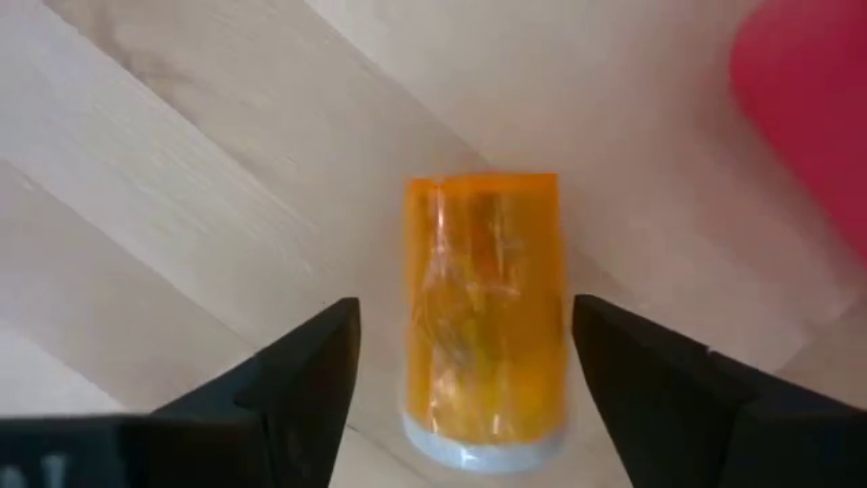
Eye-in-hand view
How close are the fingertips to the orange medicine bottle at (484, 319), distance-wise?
9 millimeters
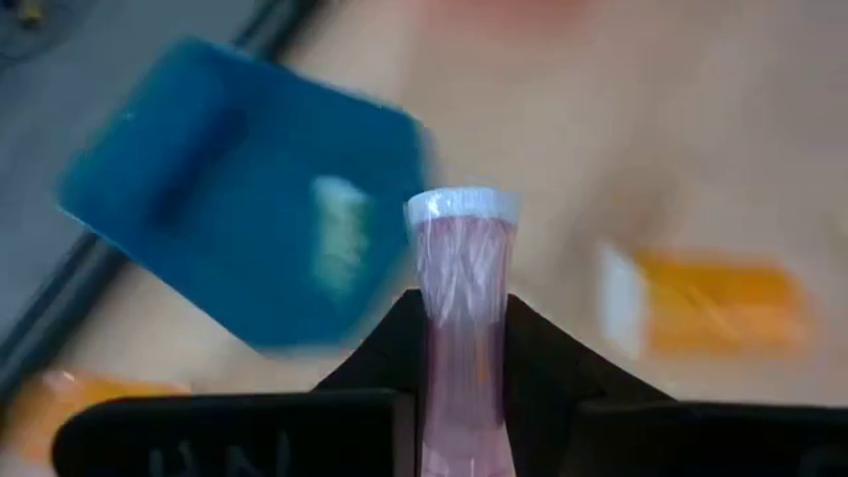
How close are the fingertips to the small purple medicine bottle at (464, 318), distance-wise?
19 millimeters
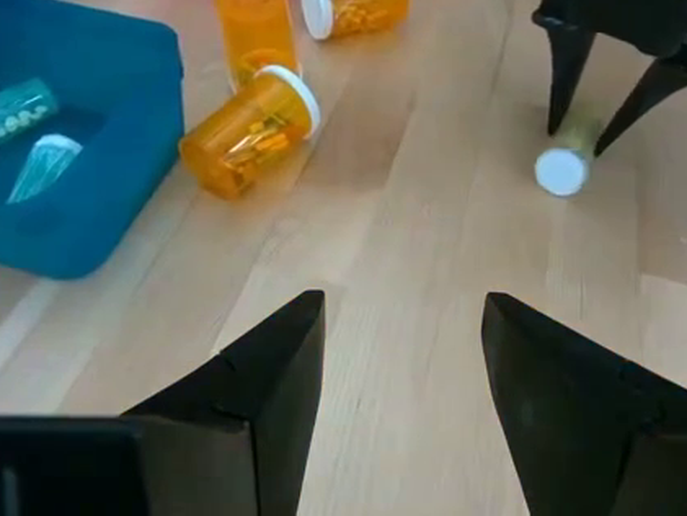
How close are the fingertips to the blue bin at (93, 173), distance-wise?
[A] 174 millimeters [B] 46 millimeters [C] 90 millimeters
[A]
